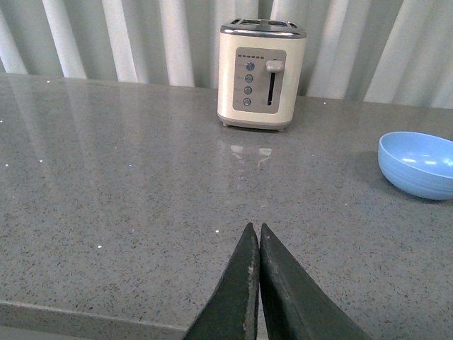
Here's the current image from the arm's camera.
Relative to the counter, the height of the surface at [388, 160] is 5 centimetres.
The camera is 22 centimetres above the counter.
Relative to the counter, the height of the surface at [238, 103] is 6 centimetres.
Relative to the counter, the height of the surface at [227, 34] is 17 centimetres.
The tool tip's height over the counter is 15 centimetres.
